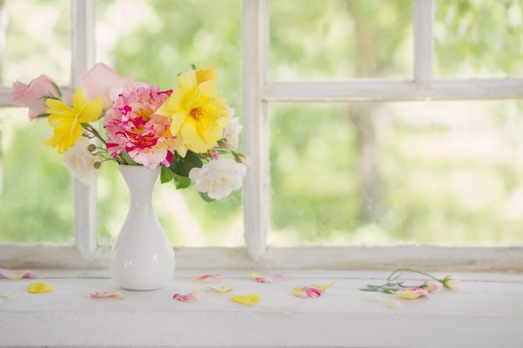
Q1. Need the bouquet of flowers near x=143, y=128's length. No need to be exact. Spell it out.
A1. Eleven inches

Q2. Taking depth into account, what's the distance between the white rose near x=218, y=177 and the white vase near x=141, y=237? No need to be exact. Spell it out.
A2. Five inches

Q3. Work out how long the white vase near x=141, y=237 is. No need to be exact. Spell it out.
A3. Six inches

